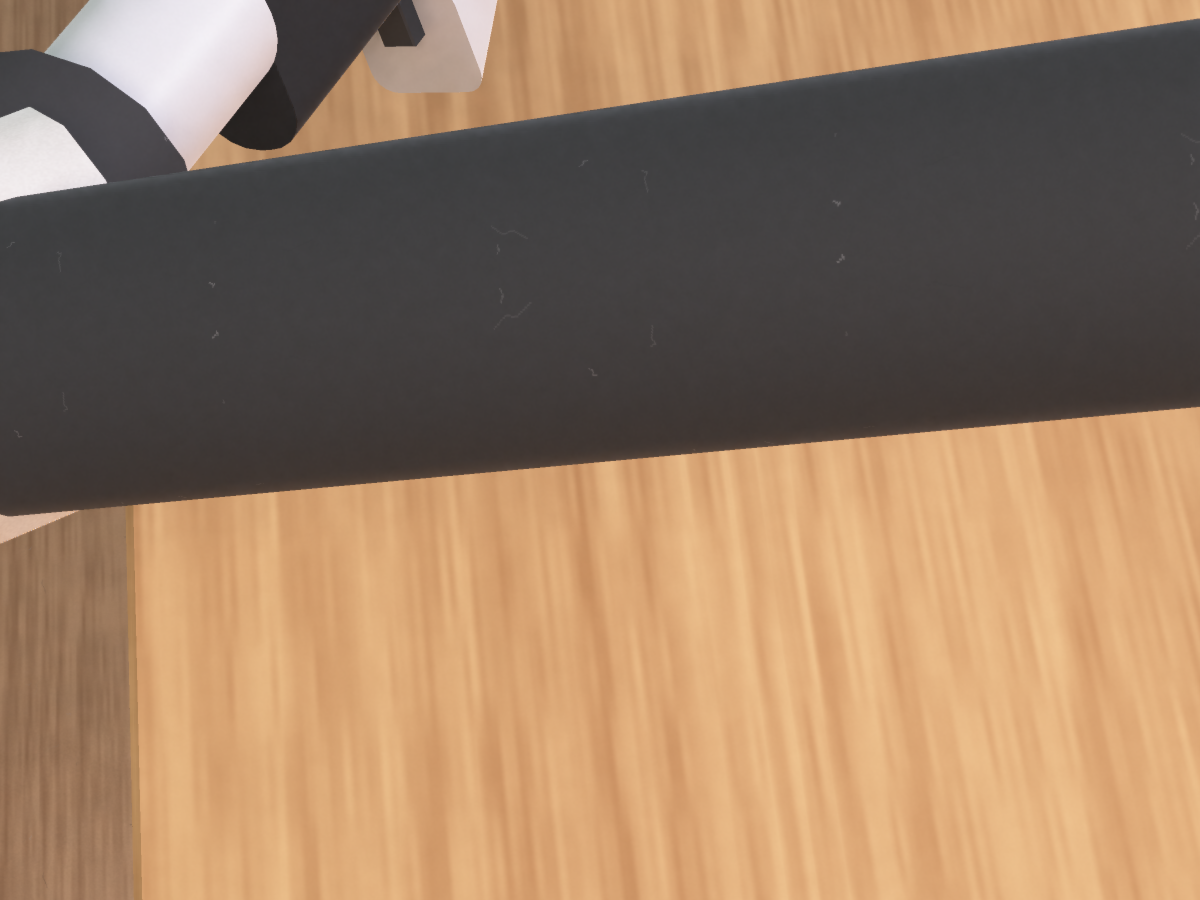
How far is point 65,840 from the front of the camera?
1850mm

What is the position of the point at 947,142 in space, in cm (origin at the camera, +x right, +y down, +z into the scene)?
(5.7, -5.1, 71.3)

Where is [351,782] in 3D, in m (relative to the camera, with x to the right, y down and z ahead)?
(-0.057, 0.077, 0.999)

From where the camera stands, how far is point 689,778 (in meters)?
1.00

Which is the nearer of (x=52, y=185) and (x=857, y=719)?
(x=52, y=185)

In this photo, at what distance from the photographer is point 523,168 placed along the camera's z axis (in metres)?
0.77

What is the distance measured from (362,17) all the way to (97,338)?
212 mm

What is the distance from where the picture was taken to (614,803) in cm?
99.6

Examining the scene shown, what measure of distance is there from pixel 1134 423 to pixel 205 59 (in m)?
0.27

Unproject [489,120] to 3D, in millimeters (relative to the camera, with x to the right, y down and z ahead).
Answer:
(-29, -88, 1154)

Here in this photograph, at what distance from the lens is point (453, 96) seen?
1160 mm

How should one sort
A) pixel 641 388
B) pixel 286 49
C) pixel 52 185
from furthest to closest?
pixel 286 49, pixel 52 185, pixel 641 388

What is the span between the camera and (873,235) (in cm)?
71.8

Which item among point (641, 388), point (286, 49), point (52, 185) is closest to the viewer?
point (641, 388)

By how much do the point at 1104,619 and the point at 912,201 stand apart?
1.124 feet

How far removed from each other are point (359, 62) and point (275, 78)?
18.6 centimetres

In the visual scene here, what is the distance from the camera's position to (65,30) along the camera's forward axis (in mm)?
950

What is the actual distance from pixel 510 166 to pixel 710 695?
274mm

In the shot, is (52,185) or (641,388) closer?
(641,388)

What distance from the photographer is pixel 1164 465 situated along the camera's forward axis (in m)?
1.07

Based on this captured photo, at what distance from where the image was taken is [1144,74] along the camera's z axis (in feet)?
2.29

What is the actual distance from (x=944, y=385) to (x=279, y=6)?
11.86 inches
